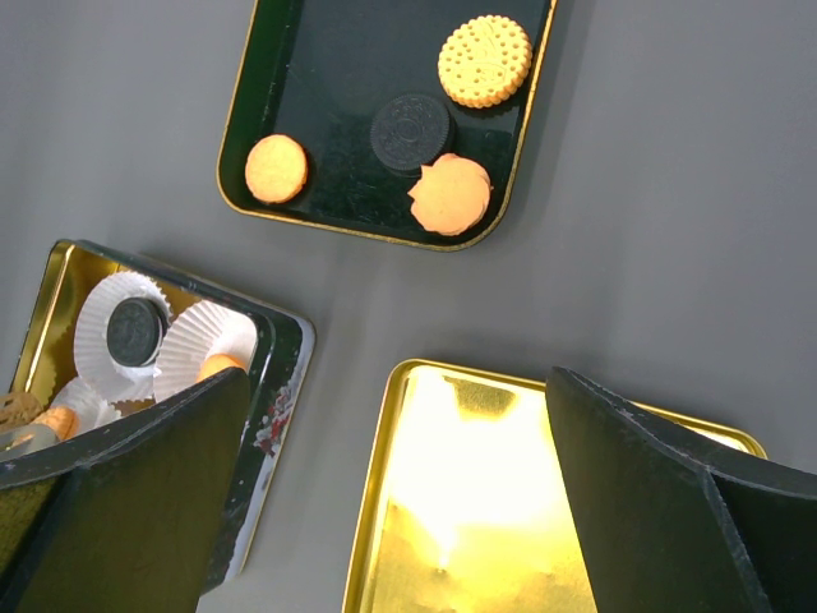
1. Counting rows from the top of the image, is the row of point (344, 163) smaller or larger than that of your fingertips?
smaller
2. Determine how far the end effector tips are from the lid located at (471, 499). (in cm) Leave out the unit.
14.0
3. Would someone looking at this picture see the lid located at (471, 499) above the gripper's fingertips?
no
